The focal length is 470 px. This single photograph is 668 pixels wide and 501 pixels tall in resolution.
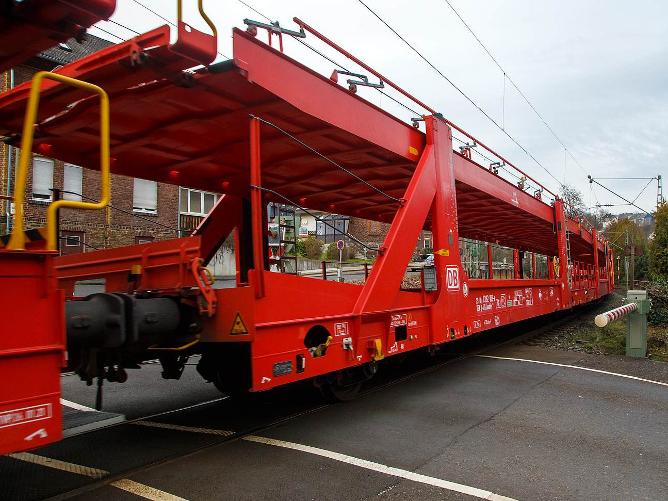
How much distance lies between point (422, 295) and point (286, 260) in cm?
200

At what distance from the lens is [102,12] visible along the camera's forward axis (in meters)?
2.77

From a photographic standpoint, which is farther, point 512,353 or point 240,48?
point 512,353

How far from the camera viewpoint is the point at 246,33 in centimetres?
371

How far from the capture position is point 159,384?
7.03 meters

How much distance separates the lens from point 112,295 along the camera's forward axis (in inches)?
133

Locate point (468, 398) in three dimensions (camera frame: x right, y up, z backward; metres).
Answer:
(1.72, -1.89, -6.02)

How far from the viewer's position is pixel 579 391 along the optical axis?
6.38m

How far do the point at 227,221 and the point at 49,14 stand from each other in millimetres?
4169

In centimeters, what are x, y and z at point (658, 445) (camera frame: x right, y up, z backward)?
(308, -185, -445)

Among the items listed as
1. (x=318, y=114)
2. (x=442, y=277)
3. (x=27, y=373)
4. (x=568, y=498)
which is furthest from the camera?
(x=442, y=277)

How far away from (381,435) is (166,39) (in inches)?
153

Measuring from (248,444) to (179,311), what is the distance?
1450 mm

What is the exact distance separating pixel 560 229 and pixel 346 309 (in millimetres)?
10025

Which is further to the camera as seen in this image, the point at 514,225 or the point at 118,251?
the point at 514,225

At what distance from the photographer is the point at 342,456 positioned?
4.10 metres

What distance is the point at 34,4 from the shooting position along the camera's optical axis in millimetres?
2652

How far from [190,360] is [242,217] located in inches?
135

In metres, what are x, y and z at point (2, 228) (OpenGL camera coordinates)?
(-10.17, 0.67, -14.73)

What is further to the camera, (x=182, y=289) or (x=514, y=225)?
(x=514, y=225)

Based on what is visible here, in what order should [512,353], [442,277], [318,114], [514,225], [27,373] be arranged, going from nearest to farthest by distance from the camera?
[27,373]
[318,114]
[442,277]
[512,353]
[514,225]

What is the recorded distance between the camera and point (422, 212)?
19.5 feet

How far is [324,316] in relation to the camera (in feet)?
15.0
